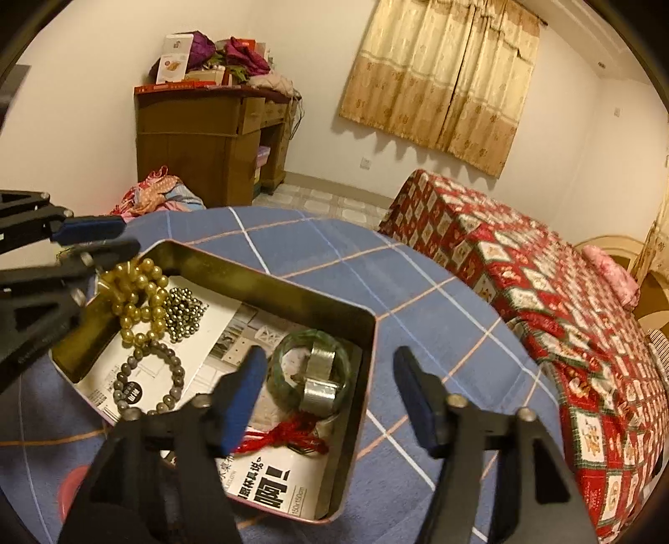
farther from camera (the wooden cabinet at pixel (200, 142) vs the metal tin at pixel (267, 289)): the wooden cabinet
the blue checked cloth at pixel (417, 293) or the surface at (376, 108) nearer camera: the blue checked cloth at pixel (417, 293)
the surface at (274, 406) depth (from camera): 16.2 centimeters
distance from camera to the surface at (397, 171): 203.9 centimeters
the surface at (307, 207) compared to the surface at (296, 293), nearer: the surface at (296, 293)
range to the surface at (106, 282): 14.1 centimeters
